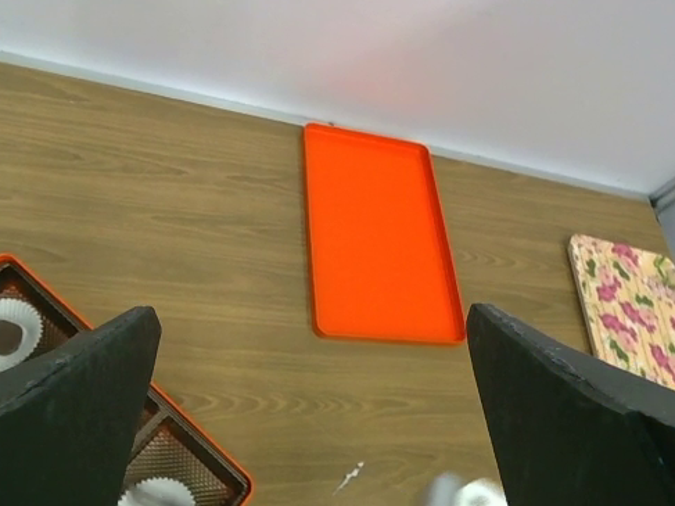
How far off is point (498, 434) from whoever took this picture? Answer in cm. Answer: 12.7 cm.
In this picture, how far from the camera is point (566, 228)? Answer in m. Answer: 0.880 m.
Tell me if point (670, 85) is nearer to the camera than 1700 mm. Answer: Yes.
